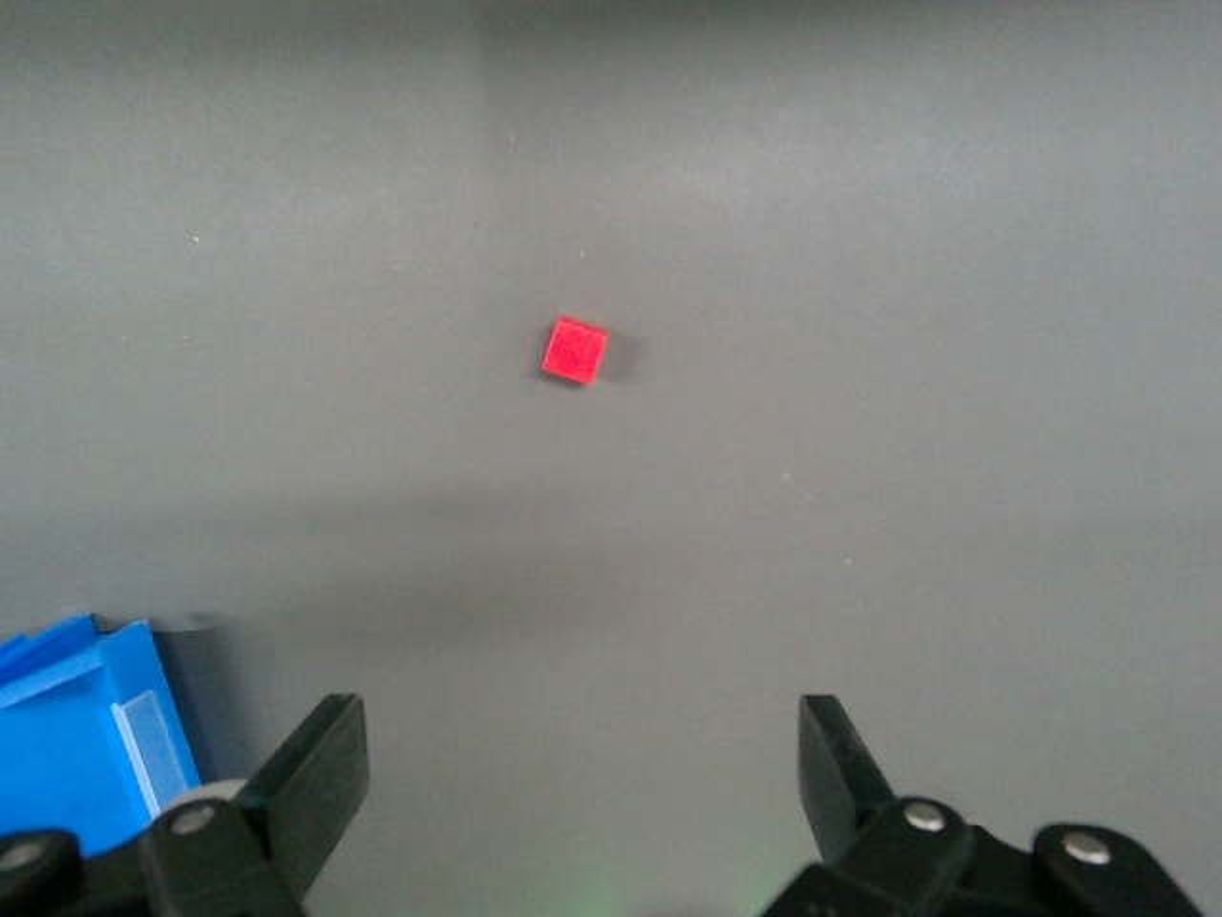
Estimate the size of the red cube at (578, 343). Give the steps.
Physical span: about 3.9 cm
Opposite edges: (567, 377), (585, 323)
Span in pixels = sqrt((585 - 567)^2 + (377 - 323)^2) = 57 px
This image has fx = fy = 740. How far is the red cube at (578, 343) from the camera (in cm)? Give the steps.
Depth = focal length * physical span / span in pixels = 740 * 3.9 / 57 = 50.6 cm
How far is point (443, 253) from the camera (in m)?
0.515
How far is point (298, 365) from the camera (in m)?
0.534
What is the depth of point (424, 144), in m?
0.498
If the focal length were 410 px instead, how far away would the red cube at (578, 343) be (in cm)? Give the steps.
Depth = focal length * physical span / span in pixels = 410 * 3.9 / 57 = 28.1 cm
